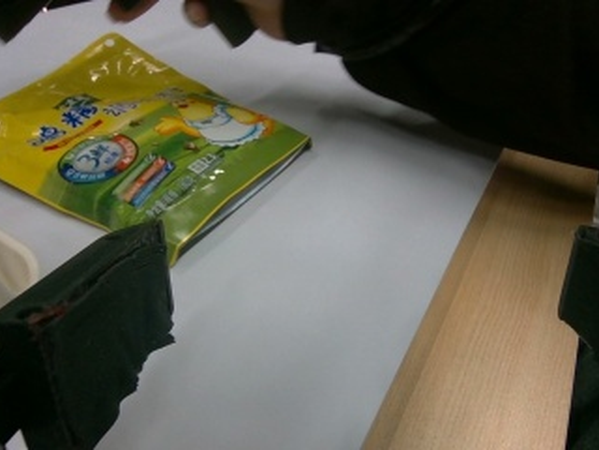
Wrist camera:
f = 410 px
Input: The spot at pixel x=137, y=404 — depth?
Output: Approximately 16 centimetres.
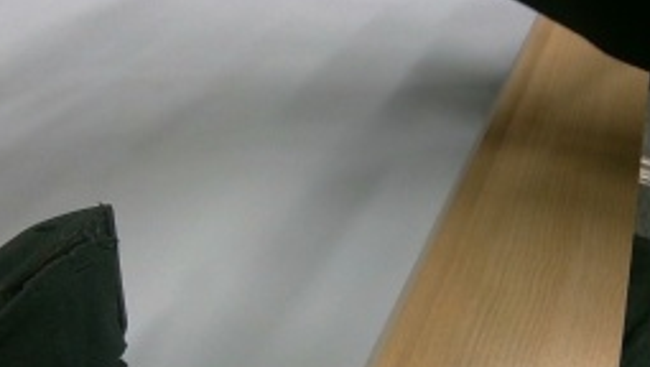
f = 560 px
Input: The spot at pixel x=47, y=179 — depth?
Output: Approximately 21 centimetres.
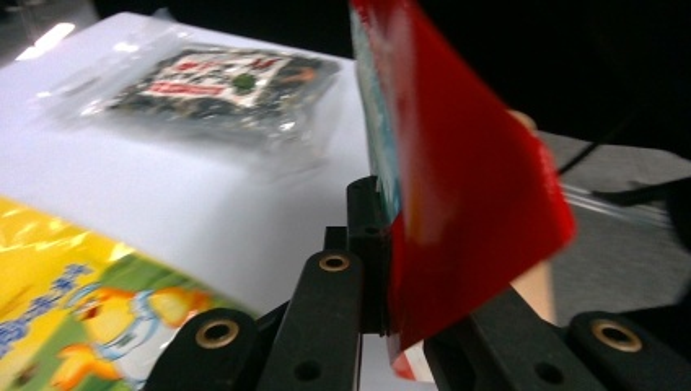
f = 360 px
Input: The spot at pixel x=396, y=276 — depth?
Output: Approximately 8 centimetres.
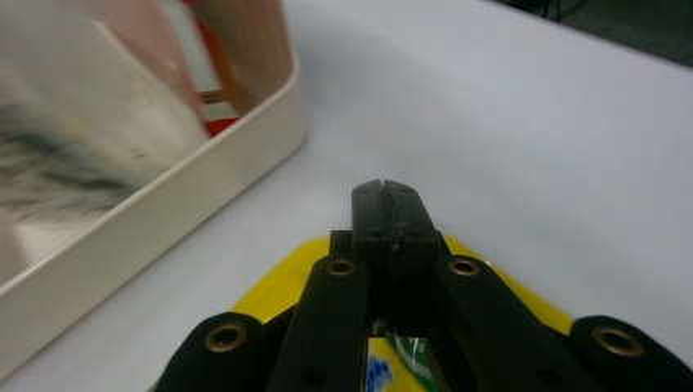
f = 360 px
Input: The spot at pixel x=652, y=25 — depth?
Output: Approximately 116 centimetres.
